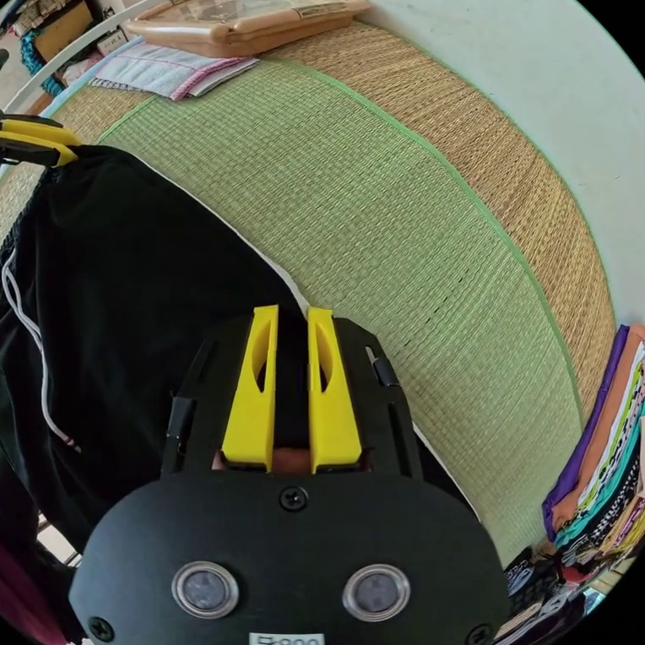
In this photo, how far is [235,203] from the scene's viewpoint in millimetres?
235

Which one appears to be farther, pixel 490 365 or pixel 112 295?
pixel 490 365

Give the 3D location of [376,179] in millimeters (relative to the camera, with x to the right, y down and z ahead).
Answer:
(71, -174, 259)

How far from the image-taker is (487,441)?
10.93 inches

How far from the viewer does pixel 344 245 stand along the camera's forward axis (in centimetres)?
25.0

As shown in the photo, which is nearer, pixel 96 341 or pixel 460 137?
pixel 96 341

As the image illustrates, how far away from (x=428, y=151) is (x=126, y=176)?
1.366ft

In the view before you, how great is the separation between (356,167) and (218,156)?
17.4cm

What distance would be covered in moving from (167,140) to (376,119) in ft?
0.98

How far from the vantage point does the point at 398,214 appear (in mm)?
261

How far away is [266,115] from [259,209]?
0.519 feet

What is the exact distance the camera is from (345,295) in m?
0.25

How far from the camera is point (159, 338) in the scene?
213 millimetres

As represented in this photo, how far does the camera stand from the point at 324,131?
253mm

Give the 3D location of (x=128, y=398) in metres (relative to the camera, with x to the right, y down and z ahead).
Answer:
(-0.215, 0.088, 0.202)

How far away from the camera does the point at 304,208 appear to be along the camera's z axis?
24.6 cm

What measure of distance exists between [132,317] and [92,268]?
0.09 m

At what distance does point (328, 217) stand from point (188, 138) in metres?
0.23

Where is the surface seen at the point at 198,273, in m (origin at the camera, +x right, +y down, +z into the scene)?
(-0.128, -0.052, 0.222)

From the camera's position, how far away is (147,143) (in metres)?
0.22
